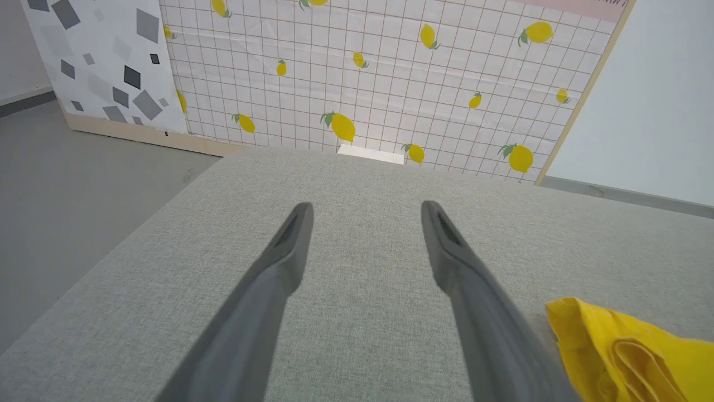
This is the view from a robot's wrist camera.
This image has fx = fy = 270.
Q1. Order the garment at (x=630, y=345) and the spot at pixel (x=498, y=69) by distance to the camera: which is closest? Reply in plain English.
A1. That's the garment at (x=630, y=345).

Q2. How far does the spot at pixel (x=250, y=52) sit from the garment at (x=630, y=345)? Reply in plain English.
A2. 973 mm or so.

Q3. As seen in the photo, which lies farther from the camera: the spot at pixel (x=593, y=373) or the spot at pixel (x=244, y=101)? Reply in plain English.
A3. The spot at pixel (x=244, y=101) is further.

